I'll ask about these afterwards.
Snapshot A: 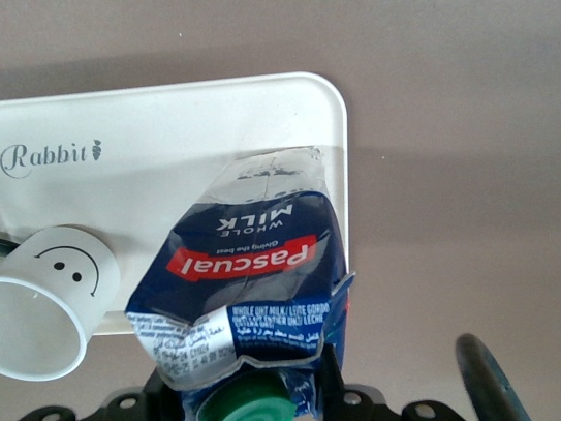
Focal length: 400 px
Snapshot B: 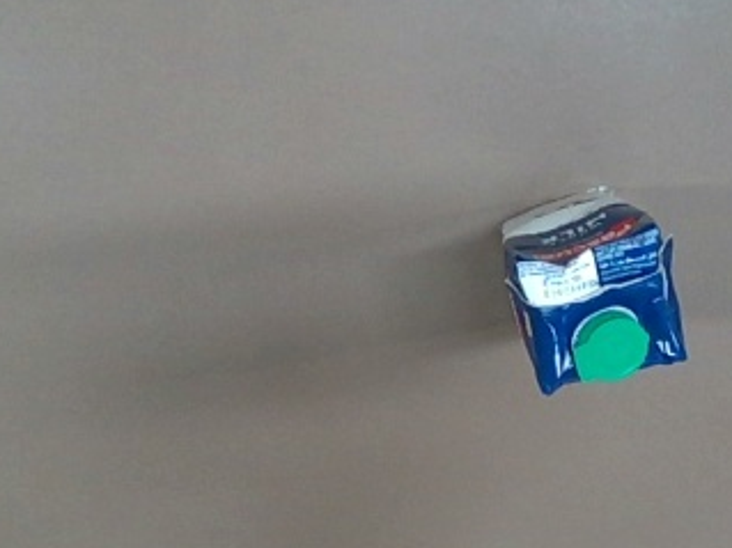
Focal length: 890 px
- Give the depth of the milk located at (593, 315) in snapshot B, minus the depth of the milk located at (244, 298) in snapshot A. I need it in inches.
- 10.5 inches
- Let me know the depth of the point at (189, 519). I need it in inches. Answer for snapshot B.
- 26.7 inches
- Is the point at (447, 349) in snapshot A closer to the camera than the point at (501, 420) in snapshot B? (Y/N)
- Y
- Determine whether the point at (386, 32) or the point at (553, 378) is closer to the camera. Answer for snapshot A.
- the point at (386, 32)
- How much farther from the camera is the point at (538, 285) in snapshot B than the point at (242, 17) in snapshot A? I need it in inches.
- 4.6 inches
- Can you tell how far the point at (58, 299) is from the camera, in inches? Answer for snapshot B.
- 25.6 inches
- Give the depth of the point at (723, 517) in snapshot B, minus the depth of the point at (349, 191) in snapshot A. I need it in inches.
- 11.3 inches
